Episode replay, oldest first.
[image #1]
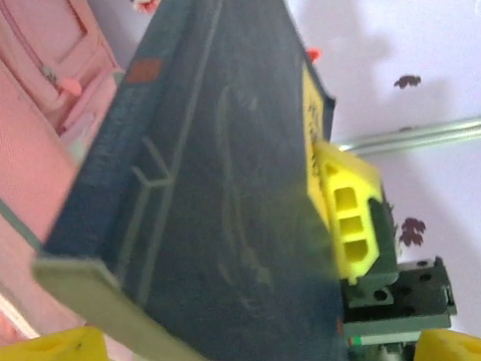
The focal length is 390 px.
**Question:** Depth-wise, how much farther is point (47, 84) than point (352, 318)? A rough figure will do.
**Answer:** approximately 17 cm

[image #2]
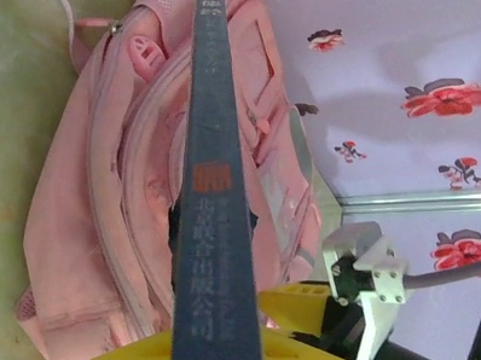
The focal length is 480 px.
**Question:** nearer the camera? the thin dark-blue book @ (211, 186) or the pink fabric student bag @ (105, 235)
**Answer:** the thin dark-blue book

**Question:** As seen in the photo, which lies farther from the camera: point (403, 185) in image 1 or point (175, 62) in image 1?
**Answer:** point (403, 185) in image 1

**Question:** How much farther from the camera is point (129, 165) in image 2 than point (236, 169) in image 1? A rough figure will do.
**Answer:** 20 cm

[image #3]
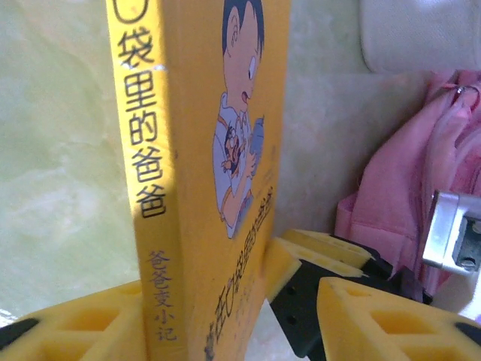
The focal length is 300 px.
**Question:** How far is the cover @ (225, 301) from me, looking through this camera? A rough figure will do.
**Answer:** approximately 11 cm

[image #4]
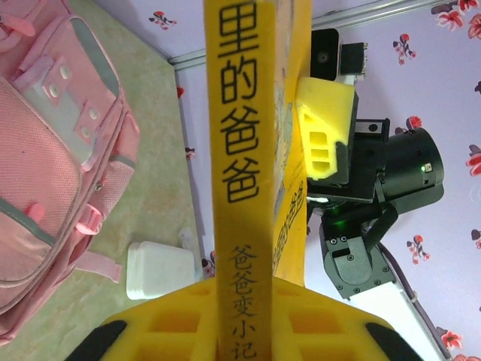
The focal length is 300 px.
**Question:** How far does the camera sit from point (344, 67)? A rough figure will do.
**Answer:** approximately 22 cm

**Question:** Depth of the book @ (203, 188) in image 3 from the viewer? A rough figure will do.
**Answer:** approximately 7 cm

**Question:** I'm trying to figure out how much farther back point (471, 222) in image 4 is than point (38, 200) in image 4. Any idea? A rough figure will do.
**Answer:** approximately 40 cm

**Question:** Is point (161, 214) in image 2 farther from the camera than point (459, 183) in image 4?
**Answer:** nope

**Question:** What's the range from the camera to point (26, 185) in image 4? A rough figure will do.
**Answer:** approximately 25 cm

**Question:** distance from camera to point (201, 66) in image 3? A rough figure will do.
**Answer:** approximately 7 cm

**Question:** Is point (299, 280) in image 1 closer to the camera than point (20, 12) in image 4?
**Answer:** yep

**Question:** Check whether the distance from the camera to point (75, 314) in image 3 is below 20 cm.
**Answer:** yep

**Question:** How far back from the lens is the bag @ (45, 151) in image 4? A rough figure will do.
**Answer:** approximately 27 cm

